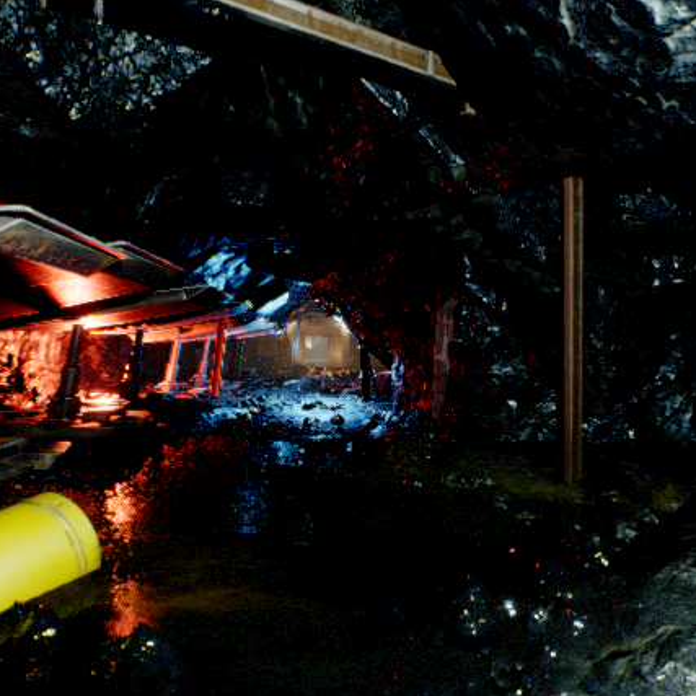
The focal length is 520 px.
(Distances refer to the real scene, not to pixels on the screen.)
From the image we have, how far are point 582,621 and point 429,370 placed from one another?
23.8ft

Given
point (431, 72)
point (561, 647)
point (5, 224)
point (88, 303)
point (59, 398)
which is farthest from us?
point (59, 398)

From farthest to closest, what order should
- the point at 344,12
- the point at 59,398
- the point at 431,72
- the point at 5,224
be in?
the point at 59,398
the point at 344,12
the point at 431,72
the point at 5,224

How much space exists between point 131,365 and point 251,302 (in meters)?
3.19

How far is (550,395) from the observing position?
7261 mm

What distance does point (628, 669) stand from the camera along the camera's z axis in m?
2.31

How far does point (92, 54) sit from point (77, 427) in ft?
15.7

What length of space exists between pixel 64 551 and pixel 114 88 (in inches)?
220

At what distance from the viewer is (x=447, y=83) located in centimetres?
513

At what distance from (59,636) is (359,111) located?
568 centimetres

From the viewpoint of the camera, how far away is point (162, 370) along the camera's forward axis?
20.3 m

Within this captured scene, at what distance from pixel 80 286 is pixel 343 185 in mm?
3698

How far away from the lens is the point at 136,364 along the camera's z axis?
1111 cm

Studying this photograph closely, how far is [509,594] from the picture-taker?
136 inches

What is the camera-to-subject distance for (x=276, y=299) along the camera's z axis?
1334 cm

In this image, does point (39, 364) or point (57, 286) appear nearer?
point (57, 286)

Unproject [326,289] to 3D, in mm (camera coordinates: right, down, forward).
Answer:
(-439, -1235, 11660)

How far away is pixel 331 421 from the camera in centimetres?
1030

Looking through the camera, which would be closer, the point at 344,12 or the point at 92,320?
the point at 344,12

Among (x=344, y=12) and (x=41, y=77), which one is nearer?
(x=344, y=12)

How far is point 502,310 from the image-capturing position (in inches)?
304

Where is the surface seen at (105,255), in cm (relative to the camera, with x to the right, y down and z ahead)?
(-195, -72, 441)

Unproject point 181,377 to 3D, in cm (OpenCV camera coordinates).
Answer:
(-650, 126, 2094)
